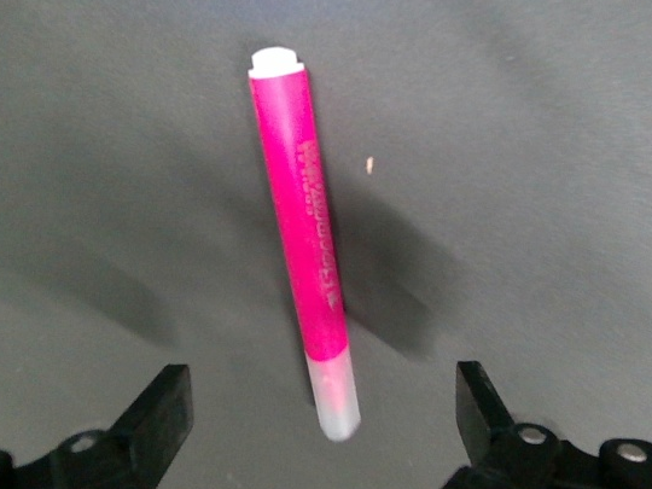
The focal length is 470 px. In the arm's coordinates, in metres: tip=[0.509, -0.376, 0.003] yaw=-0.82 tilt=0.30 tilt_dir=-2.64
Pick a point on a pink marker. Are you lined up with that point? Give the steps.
Pink marker: pixel (277, 74)
Spot straight below the gripper: (325, 394)
Offset right in the picture ≈ -0.008 m
Offset up in the picture ≈ 0.109 m
Picture right, in the arm's axes = (cos(yaw), sin(yaw)) = (cos(-0.82), sin(-0.82)) = (0.682, -0.731)
Picture up, in the arm's axes = (-sin(yaw), cos(yaw)) = (0.731, 0.682)
Move = offset right * picture right + offset up * picture up = -0.008 * (0.682, -0.731) + 0.109 * (0.731, 0.682) = (0.074, 0.080) m
Goal = tip + move = (0.509, -0.376) + (0.074, 0.080) = (0.583, -0.296) m
Distance to move = sqrt(0.074^2 + 0.080^2) = 0.109 m
Lined up (within 0.02 m)? 0.109 >= 0.02, so no
